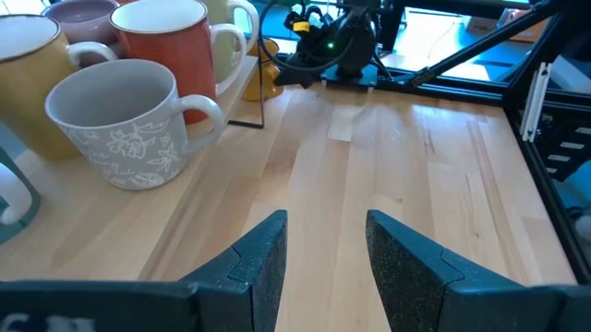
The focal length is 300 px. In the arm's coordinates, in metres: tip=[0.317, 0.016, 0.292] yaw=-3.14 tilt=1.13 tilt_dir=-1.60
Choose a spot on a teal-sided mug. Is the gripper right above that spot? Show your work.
Teal-sided mug: at (19, 195)
Spot straight below the gripper: below the image
Offset right in the image: about -0.212 m
Offset up in the image: about 0.077 m
Image right, in the arm's axes = (cos(yaw), sin(yaw)) = (cos(-3.14), sin(-3.14)) = (-1.000, -0.002)
Image up, in the arm's axes = (-sin(yaw), cos(yaw)) = (0.002, -1.000)
Move = offset right * image right + offset up * image up = -0.212 * (-1.000, -0.002) + 0.077 * (0.002, -1.000) = (0.212, -0.077) m
New position = tip + move = (0.317, 0.016) + (0.212, -0.077) = (0.529, -0.061) m
Distance to move = sqrt(0.212^2 + (-0.077)^2) = 0.226 m
Lined up (within 0.02 m)? 0.226 >= 0.02, so no
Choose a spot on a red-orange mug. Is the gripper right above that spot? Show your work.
Red-orange mug: at (167, 36)
Spot straight below the gripper: below the image
Offset right in the image: about -0.130 m
Offset up in the image: about 0.215 m
Image right, in the arm's axes = (cos(yaw), sin(yaw)) = (cos(-3.14), sin(-3.14)) = (-1.000, -0.002)
Image up, in the arm's axes = (-sin(yaw), cos(yaw)) = (0.002, -1.000)
Move = offset right * image right + offset up * image up = -0.130 * (-1.000, -0.002) + 0.215 * (0.002, -1.000) = (0.130, -0.215) m
New position = tip + move = (0.317, 0.016) + (0.130, -0.215) = (0.447, -0.199) m
Distance to move = sqrt(0.130^2 + (-0.215)^2) = 0.251 m
Lined up (within 0.02 m)? 0.251 >= 0.02, so no
